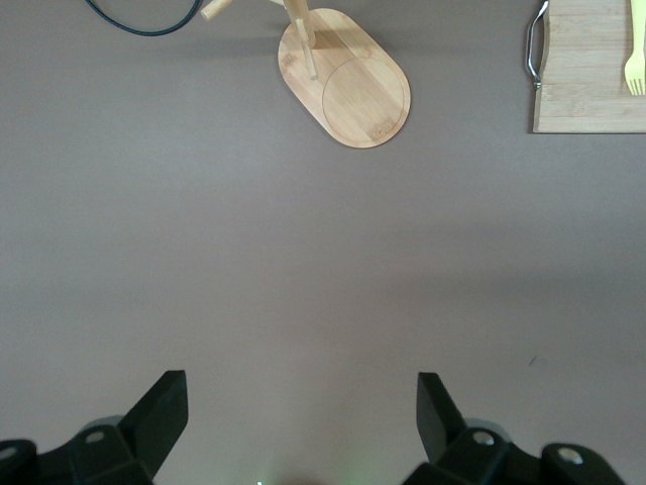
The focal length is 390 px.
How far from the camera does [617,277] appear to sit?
23.83 inches

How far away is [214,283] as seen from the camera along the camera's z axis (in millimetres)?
642

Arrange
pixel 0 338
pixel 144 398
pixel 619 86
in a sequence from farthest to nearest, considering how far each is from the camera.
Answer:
pixel 0 338, pixel 619 86, pixel 144 398

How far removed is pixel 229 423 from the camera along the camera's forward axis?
2.239ft

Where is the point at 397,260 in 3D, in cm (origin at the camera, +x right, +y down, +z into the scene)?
(11.2, 2.1, 61.9)

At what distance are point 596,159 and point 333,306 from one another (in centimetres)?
45.6

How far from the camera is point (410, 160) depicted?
0.59m

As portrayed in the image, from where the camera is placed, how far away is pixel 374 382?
0.66 meters

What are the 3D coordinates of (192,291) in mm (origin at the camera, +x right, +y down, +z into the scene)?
(-221, 74, 646)

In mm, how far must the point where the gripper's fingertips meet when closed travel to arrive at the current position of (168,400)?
55

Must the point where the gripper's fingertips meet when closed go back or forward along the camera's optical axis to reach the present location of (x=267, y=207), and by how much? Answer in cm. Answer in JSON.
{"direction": "forward", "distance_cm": 45.2}

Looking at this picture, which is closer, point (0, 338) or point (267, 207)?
point (267, 207)

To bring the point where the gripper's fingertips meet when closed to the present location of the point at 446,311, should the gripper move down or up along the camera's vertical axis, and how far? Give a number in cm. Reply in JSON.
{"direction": "down", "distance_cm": 4.2}

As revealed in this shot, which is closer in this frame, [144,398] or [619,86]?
[144,398]

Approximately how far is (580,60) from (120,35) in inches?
26.37

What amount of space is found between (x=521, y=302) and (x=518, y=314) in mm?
21

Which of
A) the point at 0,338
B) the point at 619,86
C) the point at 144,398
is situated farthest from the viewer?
the point at 0,338

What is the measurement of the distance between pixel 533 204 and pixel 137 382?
2.354 ft

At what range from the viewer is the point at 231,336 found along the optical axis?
655 millimetres

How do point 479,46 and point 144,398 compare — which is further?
point 479,46

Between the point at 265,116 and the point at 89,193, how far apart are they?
0.31 meters

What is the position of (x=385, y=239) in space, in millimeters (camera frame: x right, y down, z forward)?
(92, -11, 615)

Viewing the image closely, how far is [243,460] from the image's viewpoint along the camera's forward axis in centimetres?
69.3

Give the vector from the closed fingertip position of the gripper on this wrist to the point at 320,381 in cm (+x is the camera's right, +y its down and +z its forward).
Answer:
(0.1, 16.5, 49.6)

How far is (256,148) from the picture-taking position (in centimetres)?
60.2

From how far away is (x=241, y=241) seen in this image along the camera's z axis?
628 mm

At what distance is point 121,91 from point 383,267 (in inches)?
19.26
